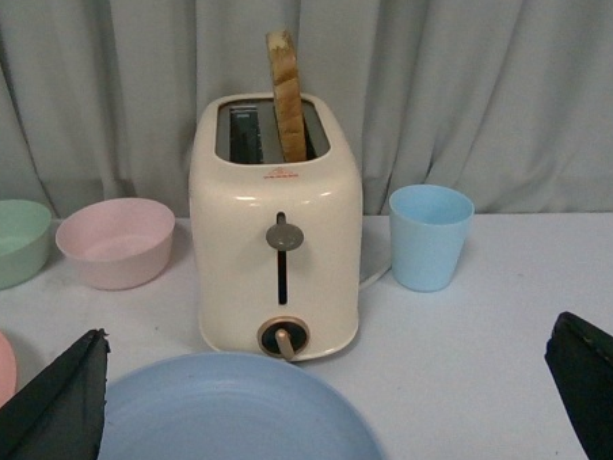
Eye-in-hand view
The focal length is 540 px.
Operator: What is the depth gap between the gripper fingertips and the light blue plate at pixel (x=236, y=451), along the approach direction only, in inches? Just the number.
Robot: 6.2
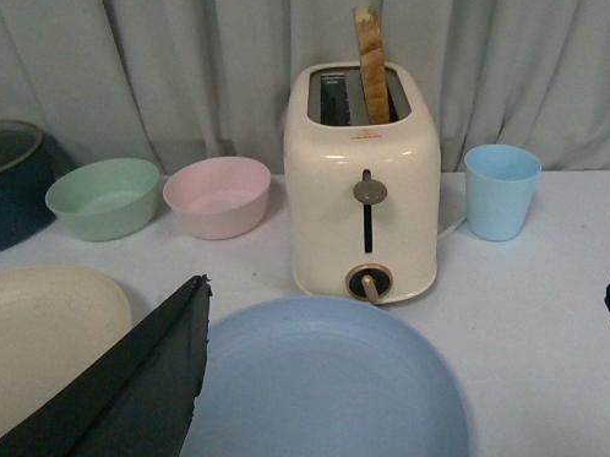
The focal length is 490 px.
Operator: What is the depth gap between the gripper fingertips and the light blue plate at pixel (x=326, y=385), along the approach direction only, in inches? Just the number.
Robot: 6.2
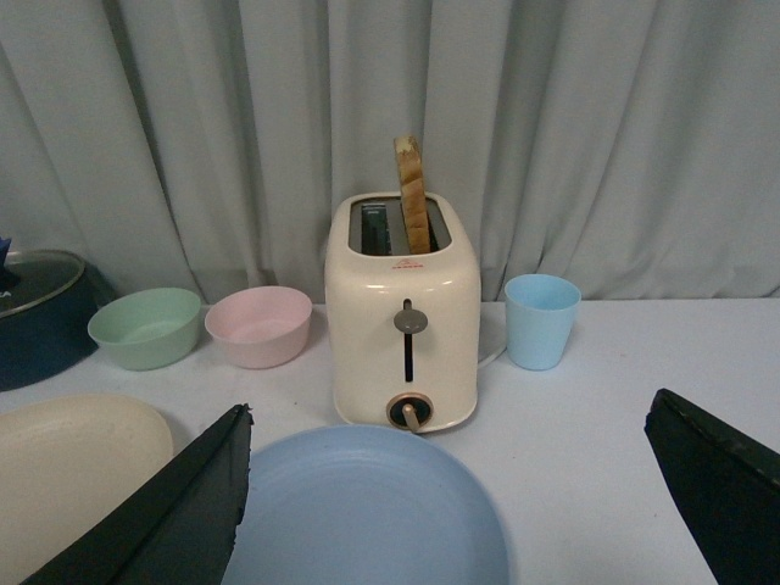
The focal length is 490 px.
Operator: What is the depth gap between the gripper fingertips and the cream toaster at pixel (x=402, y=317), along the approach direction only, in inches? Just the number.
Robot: 8.8
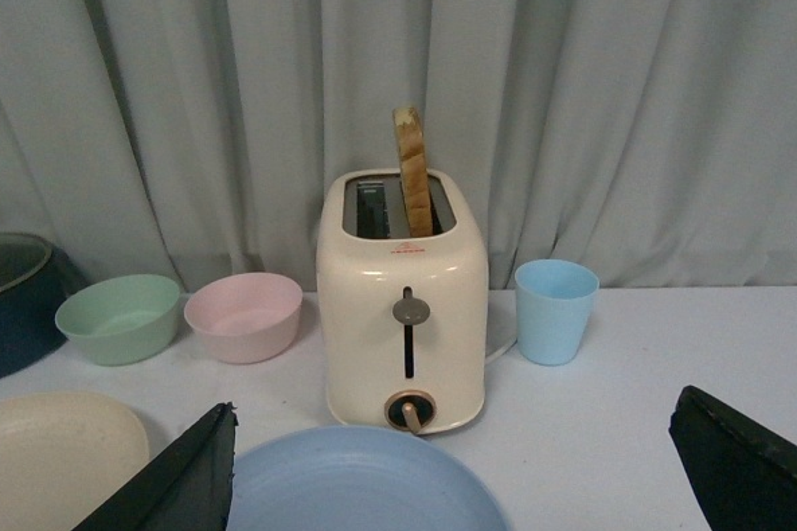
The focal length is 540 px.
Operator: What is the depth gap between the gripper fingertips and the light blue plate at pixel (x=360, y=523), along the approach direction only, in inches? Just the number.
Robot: 6.2
